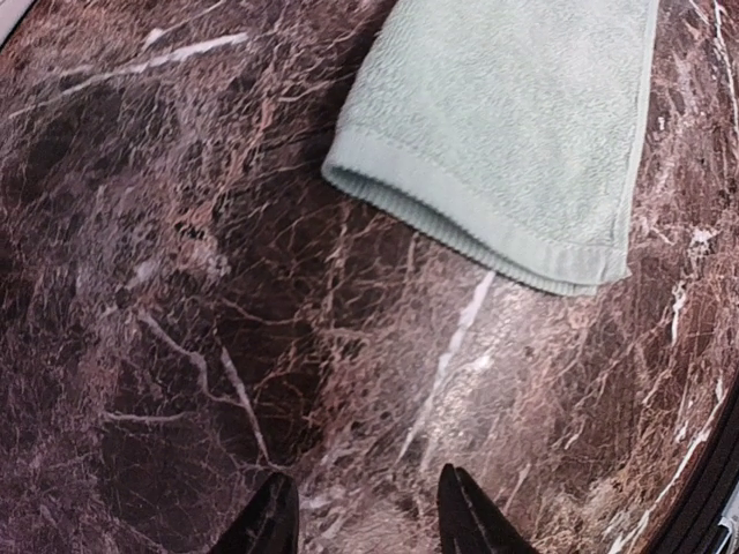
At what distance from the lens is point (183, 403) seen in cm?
12.9

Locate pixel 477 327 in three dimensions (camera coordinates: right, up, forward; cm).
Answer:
(4.4, -1.8, 14.2)

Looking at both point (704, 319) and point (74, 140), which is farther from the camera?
point (704, 319)

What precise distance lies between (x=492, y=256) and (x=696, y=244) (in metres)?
0.13

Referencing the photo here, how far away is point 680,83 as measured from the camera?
16.2cm

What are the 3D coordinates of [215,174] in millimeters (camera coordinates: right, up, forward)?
(-52, 37, 132)

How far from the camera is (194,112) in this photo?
131 mm

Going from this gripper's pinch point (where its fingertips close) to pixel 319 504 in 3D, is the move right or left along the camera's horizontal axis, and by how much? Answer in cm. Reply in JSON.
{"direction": "left", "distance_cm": 1.8}

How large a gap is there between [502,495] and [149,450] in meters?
0.14

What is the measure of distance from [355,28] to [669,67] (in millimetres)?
189

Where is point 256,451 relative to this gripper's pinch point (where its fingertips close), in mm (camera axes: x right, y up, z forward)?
(-40, -9, 39)

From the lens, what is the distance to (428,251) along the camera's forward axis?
0.462ft

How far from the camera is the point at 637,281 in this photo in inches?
6.00

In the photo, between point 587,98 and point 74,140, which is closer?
point 74,140

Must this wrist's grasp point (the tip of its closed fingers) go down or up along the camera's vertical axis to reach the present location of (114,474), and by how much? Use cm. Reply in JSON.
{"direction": "down", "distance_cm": 2.5}

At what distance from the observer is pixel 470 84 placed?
138 millimetres

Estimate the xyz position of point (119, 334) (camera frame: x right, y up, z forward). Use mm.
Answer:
(-88, -21, 126)

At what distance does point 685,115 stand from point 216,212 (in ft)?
0.82

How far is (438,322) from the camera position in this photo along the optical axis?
140mm

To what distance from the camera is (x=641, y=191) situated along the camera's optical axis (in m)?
0.15

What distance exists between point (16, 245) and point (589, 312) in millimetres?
243

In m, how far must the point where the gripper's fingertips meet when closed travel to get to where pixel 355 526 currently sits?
0.06

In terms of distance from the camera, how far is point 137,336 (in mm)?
127

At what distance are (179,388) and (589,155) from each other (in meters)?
0.19

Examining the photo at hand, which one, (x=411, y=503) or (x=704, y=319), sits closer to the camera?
(x=411, y=503)
